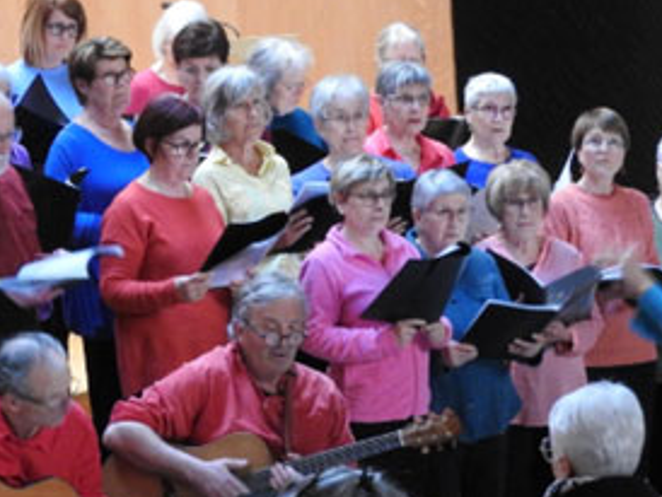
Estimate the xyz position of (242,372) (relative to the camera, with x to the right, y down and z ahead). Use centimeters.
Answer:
(-20, 29, 890)

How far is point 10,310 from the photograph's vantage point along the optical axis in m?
8.31

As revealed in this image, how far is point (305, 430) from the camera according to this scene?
354 inches

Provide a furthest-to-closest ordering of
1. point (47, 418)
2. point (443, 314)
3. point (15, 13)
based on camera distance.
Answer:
point (15, 13), point (443, 314), point (47, 418)

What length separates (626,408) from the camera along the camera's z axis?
750 cm

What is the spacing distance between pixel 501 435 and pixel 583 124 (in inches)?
52.6

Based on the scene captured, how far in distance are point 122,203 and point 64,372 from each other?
1.02 metres

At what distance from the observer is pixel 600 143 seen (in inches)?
428

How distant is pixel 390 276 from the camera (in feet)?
31.4

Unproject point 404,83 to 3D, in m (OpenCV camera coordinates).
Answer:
(0.20, -0.46, 10.61)

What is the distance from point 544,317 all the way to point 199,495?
1.14m

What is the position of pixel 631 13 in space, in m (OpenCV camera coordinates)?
(1.52, -1.19, 19.47)

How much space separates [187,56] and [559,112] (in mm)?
9641

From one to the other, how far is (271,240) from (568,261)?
1558mm

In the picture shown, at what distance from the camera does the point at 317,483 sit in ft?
20.4

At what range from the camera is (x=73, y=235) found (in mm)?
9398

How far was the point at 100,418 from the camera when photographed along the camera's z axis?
9958 millimetres

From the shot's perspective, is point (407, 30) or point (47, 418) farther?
point (407, 30)

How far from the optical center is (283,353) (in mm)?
8790

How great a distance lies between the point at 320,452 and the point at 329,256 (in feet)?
2.42

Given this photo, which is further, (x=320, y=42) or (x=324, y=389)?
(x=320, y=42)

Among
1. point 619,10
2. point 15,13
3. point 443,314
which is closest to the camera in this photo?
point 443,314

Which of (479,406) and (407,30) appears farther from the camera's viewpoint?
(407,30)
